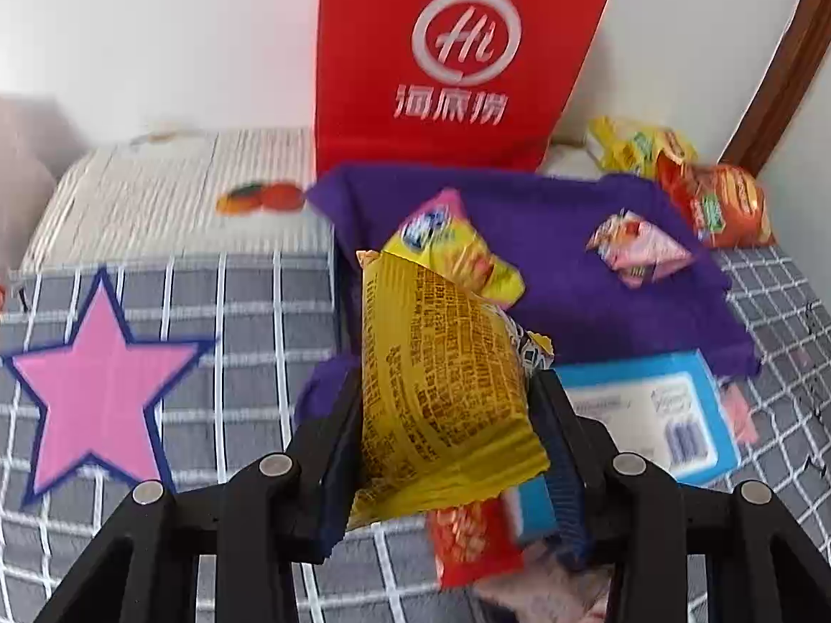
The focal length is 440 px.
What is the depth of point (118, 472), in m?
0.18
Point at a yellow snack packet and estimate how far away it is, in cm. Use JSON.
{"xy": [444, 395], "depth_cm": 8.9}
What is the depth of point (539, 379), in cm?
10.6
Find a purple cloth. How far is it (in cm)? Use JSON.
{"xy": [551, 230], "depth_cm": 39.4}
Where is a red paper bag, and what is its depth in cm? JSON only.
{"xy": [458, 29], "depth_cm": 29.6}
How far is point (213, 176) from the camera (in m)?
0.37
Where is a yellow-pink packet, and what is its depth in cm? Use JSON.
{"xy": [458, 251], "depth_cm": 28.1}
